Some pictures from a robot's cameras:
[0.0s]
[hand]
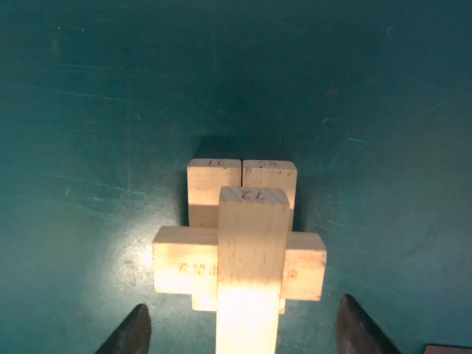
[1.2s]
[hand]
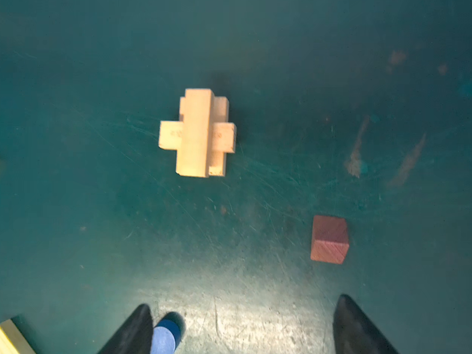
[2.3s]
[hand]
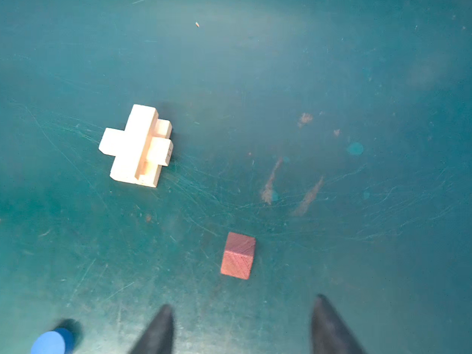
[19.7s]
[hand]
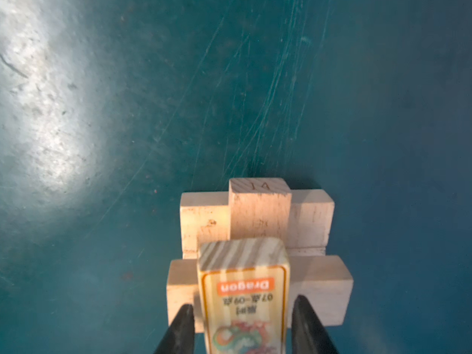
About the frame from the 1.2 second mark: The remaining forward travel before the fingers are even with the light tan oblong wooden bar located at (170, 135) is 0.176 meters.
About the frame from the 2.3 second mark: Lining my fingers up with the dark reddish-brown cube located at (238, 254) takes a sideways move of 0.010 meters right.
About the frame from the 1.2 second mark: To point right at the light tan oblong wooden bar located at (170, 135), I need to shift 0.056 meters left and 0.005 meters up.
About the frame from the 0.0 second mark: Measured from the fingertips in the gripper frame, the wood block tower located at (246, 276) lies 0.007 meters right, 0.013 meters up and 0.006 meters forward.
